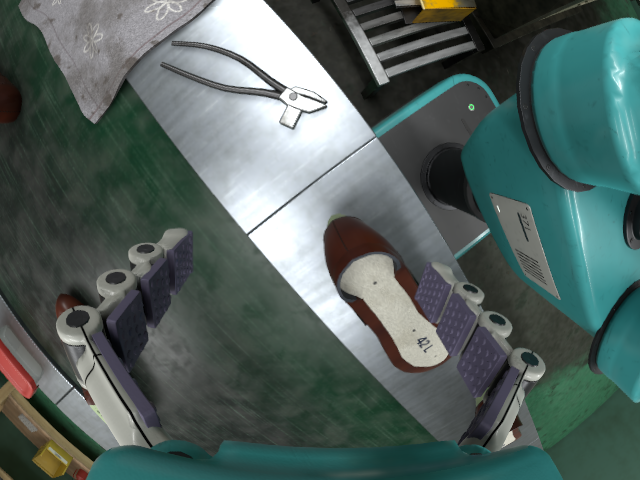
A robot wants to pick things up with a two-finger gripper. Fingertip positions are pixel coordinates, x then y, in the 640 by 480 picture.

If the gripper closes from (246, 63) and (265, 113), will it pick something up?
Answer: No

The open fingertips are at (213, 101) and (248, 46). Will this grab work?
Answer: Yes

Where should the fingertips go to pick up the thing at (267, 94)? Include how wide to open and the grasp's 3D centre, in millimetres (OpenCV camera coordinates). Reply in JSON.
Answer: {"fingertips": [[225, 103], [254, 51]], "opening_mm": 72, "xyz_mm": [-94, -191, 319]}

